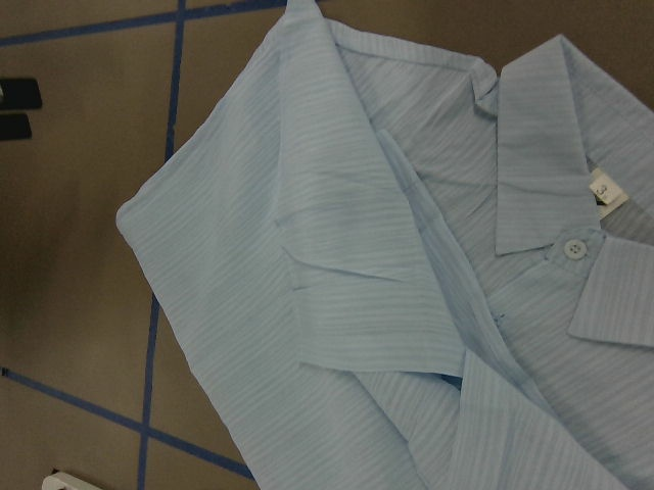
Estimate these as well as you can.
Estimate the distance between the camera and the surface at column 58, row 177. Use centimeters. 51 centimeters
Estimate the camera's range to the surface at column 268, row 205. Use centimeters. 38 centimeters
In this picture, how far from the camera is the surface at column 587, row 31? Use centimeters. 29 centimeters
